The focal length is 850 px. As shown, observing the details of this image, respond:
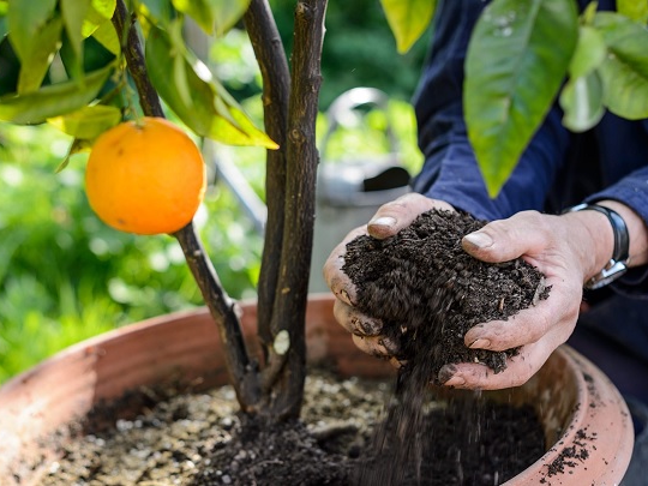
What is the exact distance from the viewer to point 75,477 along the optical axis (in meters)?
1.01

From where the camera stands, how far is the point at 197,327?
3.99ft

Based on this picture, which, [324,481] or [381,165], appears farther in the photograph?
[381,165]

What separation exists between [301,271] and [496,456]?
1.06 feet

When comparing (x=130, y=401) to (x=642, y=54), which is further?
(x=130, y=401)

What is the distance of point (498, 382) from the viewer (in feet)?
2.75

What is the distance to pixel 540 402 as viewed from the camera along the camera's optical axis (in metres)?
1.05

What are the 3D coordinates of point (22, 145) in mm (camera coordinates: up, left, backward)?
(360, 1117, -3124)

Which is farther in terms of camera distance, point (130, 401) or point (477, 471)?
point (130, 401)

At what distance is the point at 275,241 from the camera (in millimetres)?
990

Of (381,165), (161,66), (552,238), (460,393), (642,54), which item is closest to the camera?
(642,54)

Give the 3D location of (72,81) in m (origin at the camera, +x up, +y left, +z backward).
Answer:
(0.11, 0.17, -0.58)

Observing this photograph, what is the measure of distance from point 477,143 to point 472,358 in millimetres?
440

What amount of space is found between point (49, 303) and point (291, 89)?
1687 millimetres

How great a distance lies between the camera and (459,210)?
1.08m

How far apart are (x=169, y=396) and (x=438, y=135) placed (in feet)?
1.90

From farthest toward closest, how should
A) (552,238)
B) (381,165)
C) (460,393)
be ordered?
(381,165), (460,393), (552,238)

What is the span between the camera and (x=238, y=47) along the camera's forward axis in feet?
13.0

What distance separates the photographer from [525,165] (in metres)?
1.26

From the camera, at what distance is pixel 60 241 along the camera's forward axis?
8.15 feet

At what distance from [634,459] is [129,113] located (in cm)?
92

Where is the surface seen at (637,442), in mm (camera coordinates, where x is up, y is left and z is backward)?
(-289, -455, -1228)

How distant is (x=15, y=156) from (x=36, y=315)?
1.28 meters
